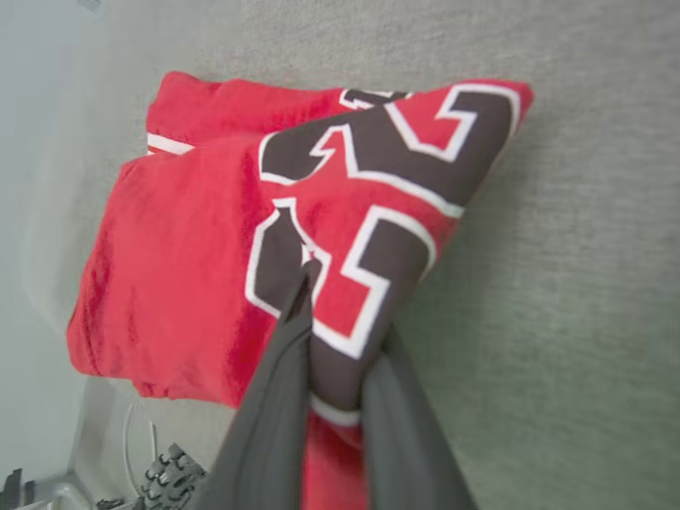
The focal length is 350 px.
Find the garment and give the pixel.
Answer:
(176, 247)

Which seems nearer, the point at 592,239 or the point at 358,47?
the point at 592,239

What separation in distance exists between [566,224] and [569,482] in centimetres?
7.5

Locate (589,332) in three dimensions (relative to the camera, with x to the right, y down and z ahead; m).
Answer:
(0.070, 0.022, 0.097)

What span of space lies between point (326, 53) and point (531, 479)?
0.184 m

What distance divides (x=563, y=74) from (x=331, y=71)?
0.308 feet

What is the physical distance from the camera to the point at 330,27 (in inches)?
6.39

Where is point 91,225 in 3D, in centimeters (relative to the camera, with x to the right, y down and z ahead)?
(-22.2, -2.6, 29.7)

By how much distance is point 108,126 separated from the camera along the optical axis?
30.4 cm

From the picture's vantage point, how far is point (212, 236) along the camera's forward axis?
14.0 centimetres

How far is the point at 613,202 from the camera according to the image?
9.6 centimetres

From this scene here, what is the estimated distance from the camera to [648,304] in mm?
91

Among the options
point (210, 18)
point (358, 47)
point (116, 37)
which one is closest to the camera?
point (358, 47)

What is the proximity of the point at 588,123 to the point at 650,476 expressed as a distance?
99 mm

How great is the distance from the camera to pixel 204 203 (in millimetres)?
149

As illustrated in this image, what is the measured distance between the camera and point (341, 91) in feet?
0.476

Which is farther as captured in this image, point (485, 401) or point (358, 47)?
point (358, 47)

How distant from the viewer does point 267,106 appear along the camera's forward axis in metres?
0.166
